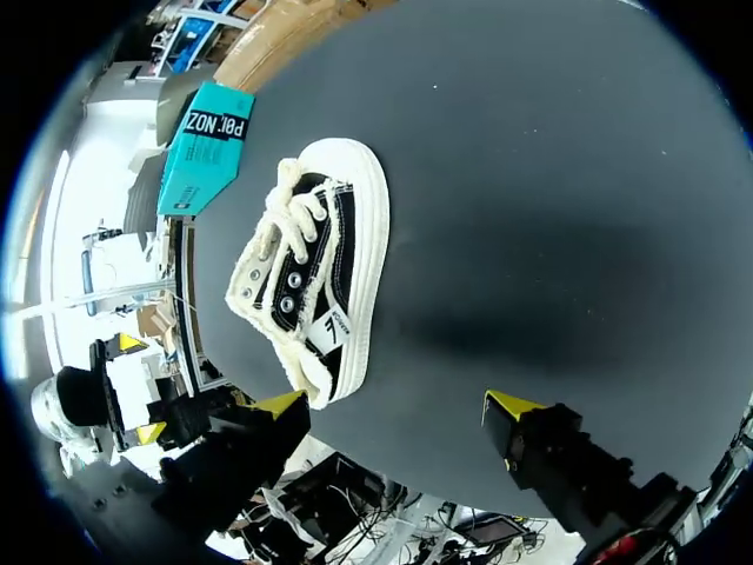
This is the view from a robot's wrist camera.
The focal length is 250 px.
Question: Is `depth(the shoe) - depth(the teal shoebox)` negative or positive?
Answer: negative

Question: If the gripper traveled in a straight line from the camera to each object, which trip would be shorter, the teal shoebox or the shoe?
Answer: the shoe

